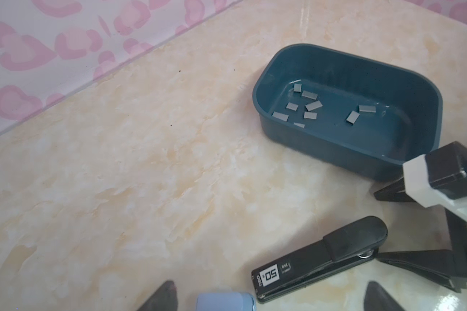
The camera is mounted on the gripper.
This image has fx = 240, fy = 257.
[request] To bring the staples located at (315, 106) within the gripper's grasp, should the gripper travel toward the camera image's right side?
[reply] yes
[request] Should a rope on the teal tray located at (325, 149) be pulled rightwards to centre it in the frame?
[reply] no
[request] Of right or left, which half of the picture contains the staples located at (315, 106)?
[reply] right
